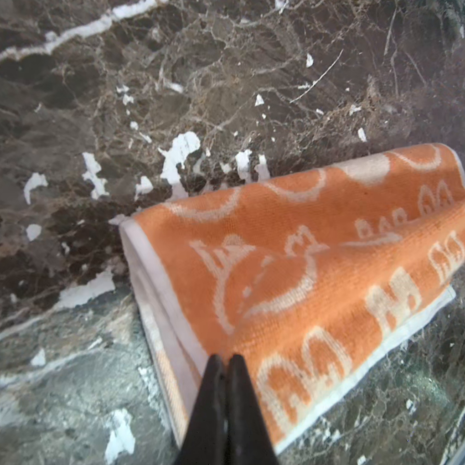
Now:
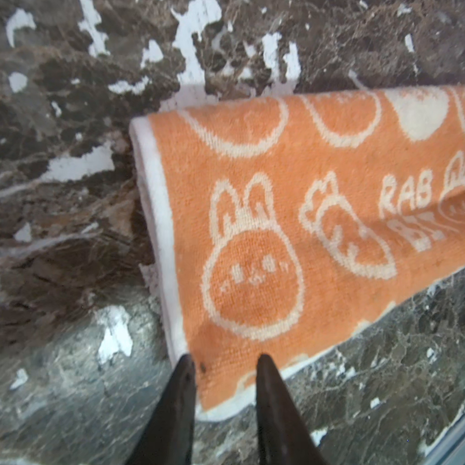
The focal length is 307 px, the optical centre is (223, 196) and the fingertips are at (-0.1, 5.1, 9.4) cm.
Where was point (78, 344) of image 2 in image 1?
[87, 450]
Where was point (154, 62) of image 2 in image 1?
[145, 193]
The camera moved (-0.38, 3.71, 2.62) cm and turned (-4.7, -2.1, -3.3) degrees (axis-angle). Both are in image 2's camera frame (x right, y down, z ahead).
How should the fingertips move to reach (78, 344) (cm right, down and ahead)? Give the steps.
Match in image 1: (87, 450)
Lens distortion: small, but non-square pixels can throw off triangulation
Depth ≈ 12.5 cm
Right of the camera ≈ -5.9 cm
Down from the camera ≈ 5.6 cm
Offset = (right, down, depth) - fingertips = (-5.9, 5.6, 12.5) - (-0.1, 5.1, 9.4) = (-5.8, 0.5, 3.1) cm
Would the fingertips close on that exact spot? no
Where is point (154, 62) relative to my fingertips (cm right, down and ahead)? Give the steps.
Match in image 1: (145, 193)
Lens distortion: small
Without the rotation = (145, 193) rotated by (4.7, 2.1, 3.3) degrees = (158, 164)
Parallax in y = 164 - 62 = 102 px
Pixels from centre = 164 - 196 = -32 px
Depth = (focal length × move down - pixels from centre × move ahead) / parallax = (307 × 3.71 - (-32) × 2.62) / 102 = (1138.97 - (-83.84)) / 102 = 1222.81 / 102 = 12.0 cm
Right of the camera ≈ -2.7 cm
Down from the camera ≈ -4.9 cm
Offset = (right, down, depth) - fingertips = (-2.7, -4.9, 12.0) - (-0.1, 5.1, 9.4) = (-2.6, -10.0, 2.6) cm
Would the fingertips close on that exact spot? no
